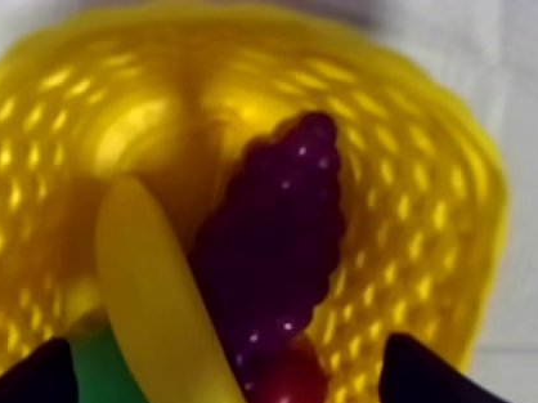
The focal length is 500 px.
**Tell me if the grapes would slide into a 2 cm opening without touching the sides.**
no

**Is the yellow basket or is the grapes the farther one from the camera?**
the grapes

